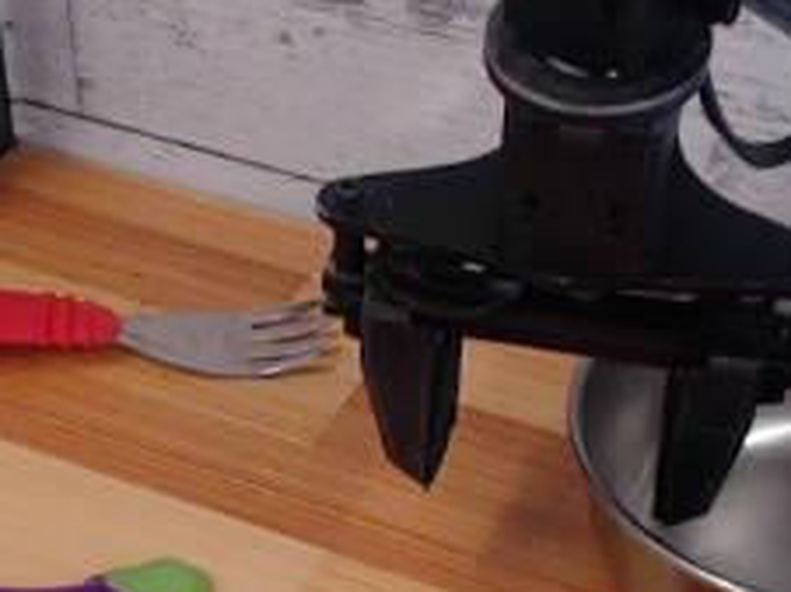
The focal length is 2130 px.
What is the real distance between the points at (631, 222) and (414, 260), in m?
0.049
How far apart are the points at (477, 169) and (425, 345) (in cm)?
3.6
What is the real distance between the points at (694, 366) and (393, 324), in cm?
5.9
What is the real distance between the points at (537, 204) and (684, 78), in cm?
3.8
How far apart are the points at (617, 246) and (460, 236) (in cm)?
3.2
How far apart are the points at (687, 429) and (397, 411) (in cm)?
6.0
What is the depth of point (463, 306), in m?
0.426
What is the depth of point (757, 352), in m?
0.408
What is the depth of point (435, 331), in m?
0.424
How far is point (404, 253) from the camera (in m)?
0.423
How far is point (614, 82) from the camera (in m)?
0.364
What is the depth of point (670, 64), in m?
0.369
